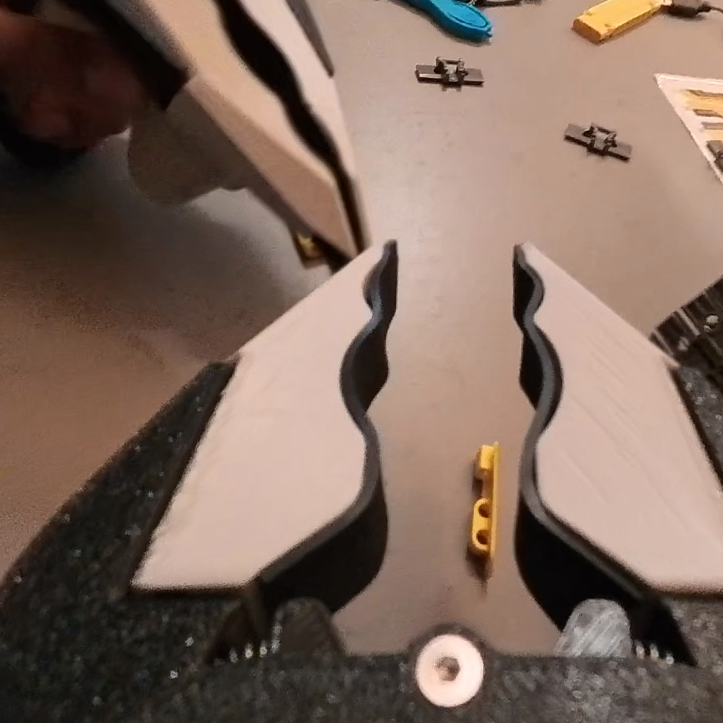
(1) Please tell me the depth of the point at (495, 11) as seen from the camera.
Solution: I'd estimate 35.2 cm.
(2) Taking 10 cm as the threshold, is the point at (304, 6) beyond it from the camera?
Solution: yes
(3) I'd like to know which is nearer the camera: the point at (403, 36) or the point at (268, 171).
Solution: Pretty sure it's the point at (268, 171).
